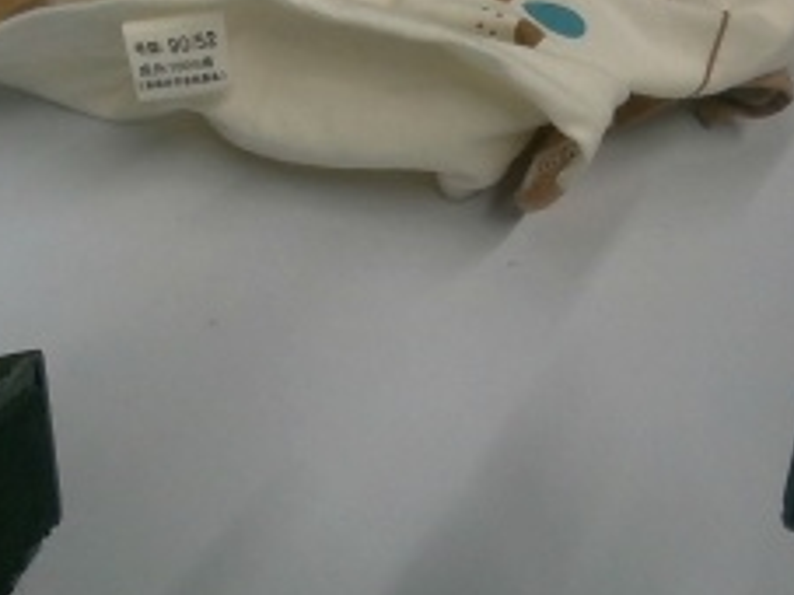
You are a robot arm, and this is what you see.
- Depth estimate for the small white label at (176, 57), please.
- Approx. 16.5 cm.
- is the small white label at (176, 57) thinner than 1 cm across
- No.
